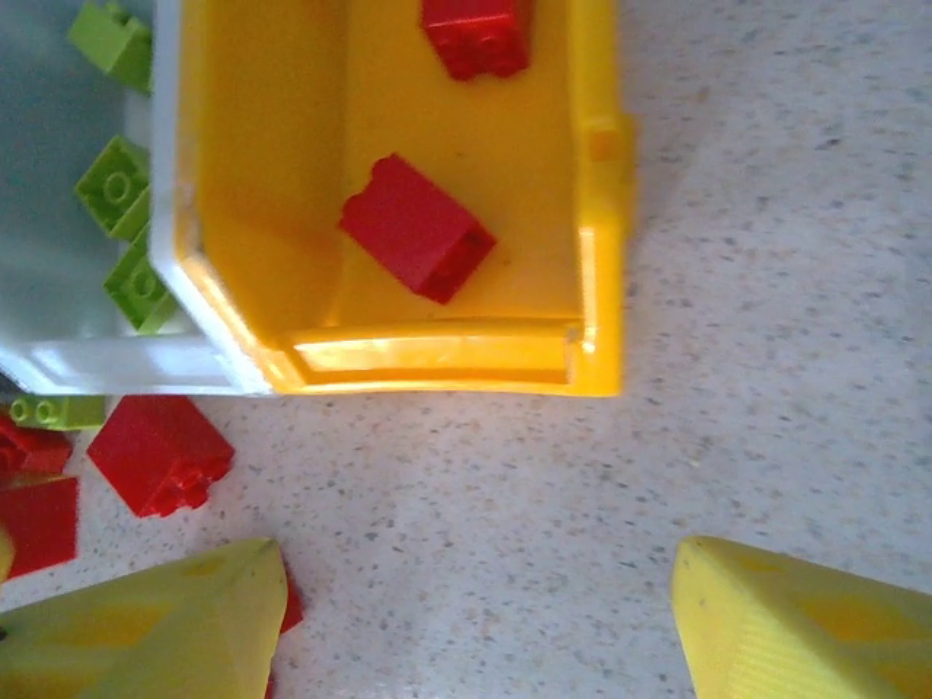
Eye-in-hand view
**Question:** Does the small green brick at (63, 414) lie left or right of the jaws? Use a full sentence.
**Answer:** In this image, the small green brick at (63, 414) sits on the gripper's left.

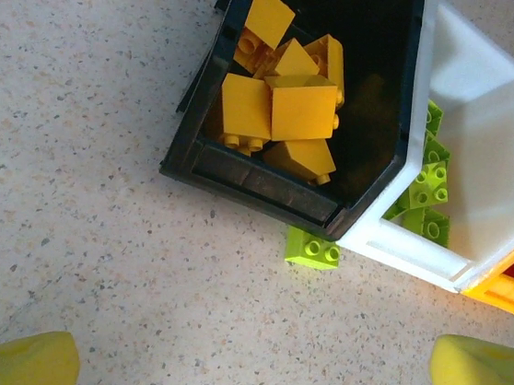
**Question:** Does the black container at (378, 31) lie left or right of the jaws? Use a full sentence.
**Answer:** In this image, the black container at (378, 31) sits on the gripper's right.

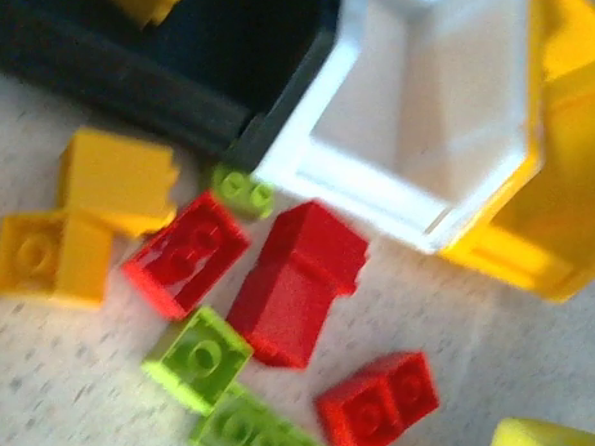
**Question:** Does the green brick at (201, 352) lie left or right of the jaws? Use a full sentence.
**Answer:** In this image, the green brick at (201, 352) sits on the gripper's left.

